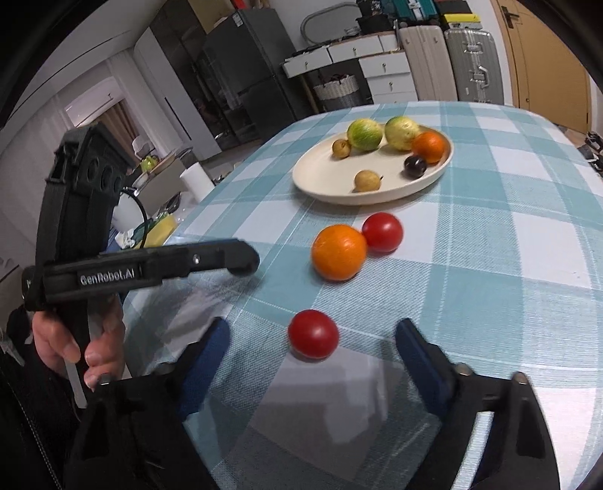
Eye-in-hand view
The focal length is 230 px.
the cream plate located at x=332, y=177 z-depth: 28 centimeters
the cream plate located at x=332, y=177 to the paper roll located at x=196, y=181 straight line: 51 centimeters
nearest to cam (the red tomato located at x=381, y=232|the paper roll located at x=196, y=181): the red tomato
pixel x=303, y=352-to-pixel x=200, y=318 depth gap: 8 centimeters
sensor-to-pixel x=414, y=290 distance: 15 centimeters
pixel x=342, y=89 vs pixel x=138, y=135 nearer: pixel x=342, y=89
